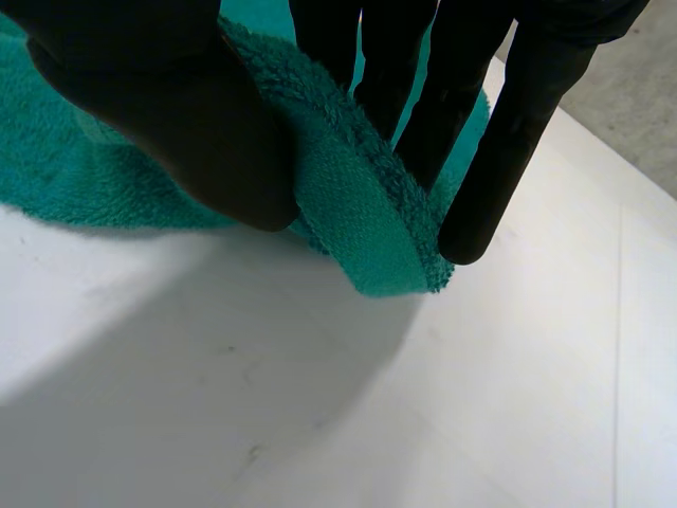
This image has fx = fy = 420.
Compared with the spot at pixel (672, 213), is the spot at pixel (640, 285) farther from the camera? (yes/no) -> no
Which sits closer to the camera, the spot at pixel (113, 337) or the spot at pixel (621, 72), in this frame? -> the spot at pixel (113, 337)
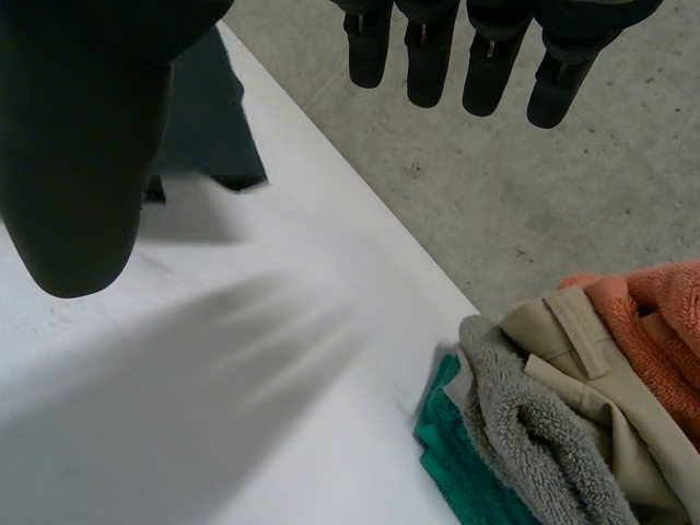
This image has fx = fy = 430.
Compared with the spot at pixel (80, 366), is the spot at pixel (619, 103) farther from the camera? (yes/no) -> yes
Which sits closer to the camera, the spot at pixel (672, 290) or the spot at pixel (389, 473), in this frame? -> the spot at pixel (672, 290)
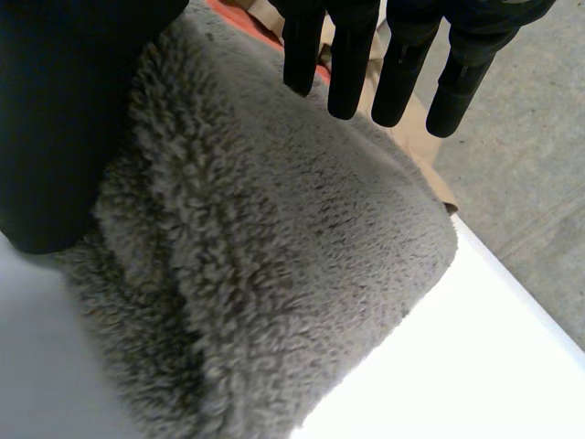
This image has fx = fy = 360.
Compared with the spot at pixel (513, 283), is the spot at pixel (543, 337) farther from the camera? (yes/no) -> no
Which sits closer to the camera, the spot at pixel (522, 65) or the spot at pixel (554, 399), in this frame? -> the spot at pixel (554, 399)
